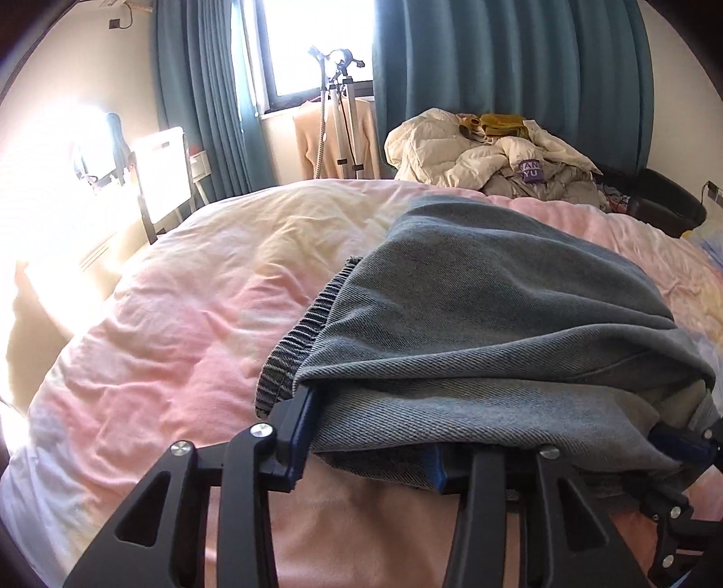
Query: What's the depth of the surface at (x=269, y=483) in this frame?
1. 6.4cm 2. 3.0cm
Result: 1
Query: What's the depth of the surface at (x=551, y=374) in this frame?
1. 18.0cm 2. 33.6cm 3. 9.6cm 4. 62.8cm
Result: 3
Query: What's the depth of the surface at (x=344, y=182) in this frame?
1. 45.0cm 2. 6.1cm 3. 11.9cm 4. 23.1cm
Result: 1
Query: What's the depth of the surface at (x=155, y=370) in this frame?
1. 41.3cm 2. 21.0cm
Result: 2
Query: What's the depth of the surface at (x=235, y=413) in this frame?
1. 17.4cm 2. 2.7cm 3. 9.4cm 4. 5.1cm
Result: 1
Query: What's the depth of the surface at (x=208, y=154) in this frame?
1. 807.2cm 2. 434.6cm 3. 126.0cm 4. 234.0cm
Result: 3
